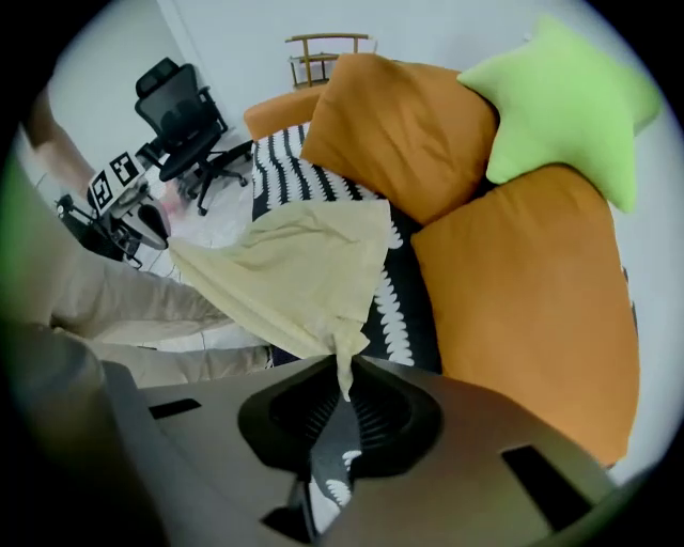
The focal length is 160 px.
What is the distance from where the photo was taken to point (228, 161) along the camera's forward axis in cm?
123.8

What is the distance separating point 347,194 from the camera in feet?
1.346

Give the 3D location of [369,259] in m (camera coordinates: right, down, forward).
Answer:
(0.052, -0.029, 0.327)

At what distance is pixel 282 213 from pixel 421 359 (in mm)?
443

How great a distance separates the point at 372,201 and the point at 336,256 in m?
0.171

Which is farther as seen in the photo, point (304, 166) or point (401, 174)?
point (304, 166)

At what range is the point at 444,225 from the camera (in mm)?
279

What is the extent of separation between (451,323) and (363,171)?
0.386 metres

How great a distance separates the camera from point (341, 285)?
302mm

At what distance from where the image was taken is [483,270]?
20.1 cm

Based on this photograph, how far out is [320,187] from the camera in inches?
17.05

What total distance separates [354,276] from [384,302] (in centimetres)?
8.0

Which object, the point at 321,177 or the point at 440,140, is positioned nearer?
the point at 440,140

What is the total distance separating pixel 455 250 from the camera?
9.75 inches

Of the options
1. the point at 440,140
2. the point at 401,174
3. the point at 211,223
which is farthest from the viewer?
the point at 211,223

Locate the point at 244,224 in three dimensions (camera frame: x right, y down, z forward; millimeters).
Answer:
(-712, -346, 1030)

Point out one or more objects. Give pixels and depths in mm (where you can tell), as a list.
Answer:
- shorts [289, 272]: 311 mm
- office chair [181, 112]

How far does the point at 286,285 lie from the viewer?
0.295 m
